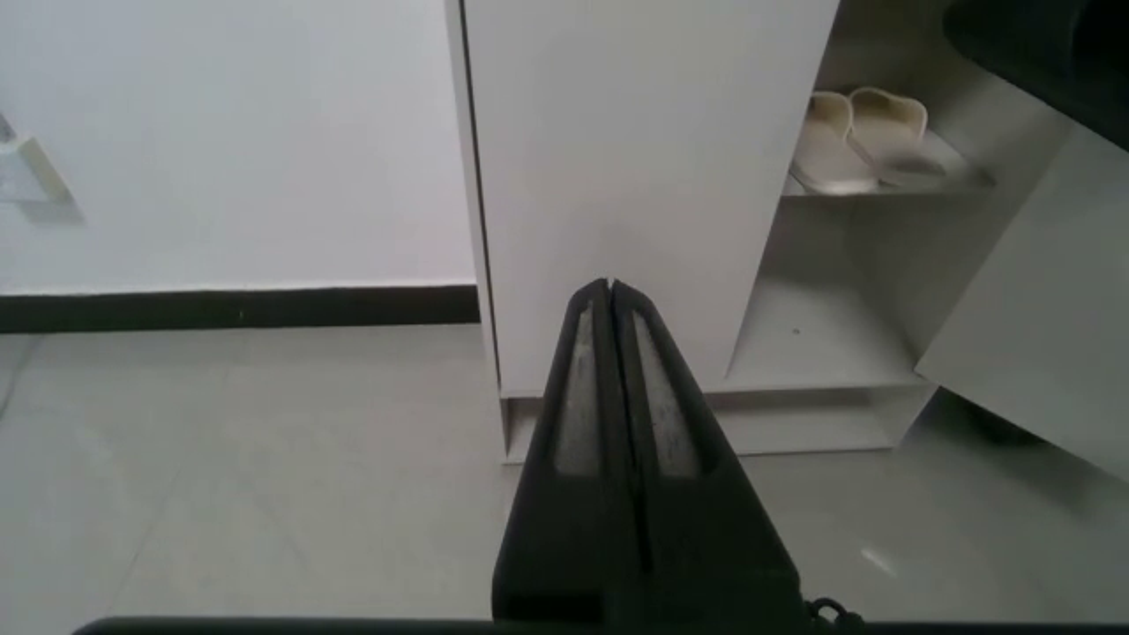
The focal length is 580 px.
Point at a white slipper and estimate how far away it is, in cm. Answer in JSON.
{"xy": [891, 117], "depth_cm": 54.7}
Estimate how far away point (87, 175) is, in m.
0.652
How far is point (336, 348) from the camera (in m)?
0.779
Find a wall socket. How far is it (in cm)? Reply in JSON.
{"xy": [32, 184], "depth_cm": 63.5}
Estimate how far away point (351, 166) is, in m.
0.660
